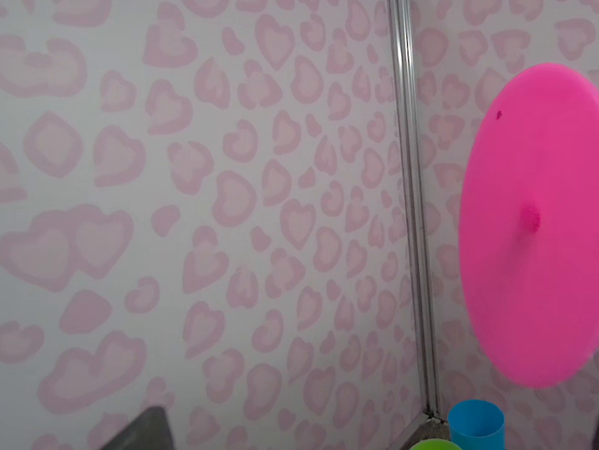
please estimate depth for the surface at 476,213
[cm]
It's about 14.1 centimeters away.
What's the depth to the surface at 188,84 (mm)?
The depth is 574 millimeters.
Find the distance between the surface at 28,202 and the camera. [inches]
About 18.8 inches from the camera.
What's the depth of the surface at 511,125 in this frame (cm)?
Roughly 12.4 centimeters.
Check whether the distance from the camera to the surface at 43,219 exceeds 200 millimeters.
yes
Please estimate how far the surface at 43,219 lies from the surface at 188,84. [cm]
roughly 21.6 centimeters
